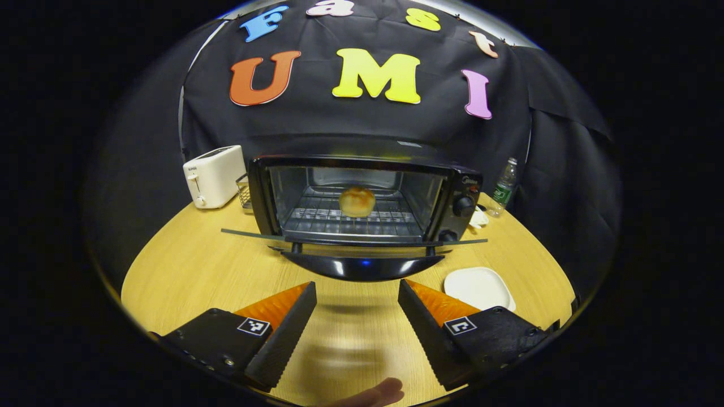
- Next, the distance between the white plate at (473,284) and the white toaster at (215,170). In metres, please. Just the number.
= 0.608
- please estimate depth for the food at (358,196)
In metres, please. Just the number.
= 0.293
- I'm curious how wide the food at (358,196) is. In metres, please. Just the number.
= 0.058
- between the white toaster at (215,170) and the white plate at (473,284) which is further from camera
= white toaster
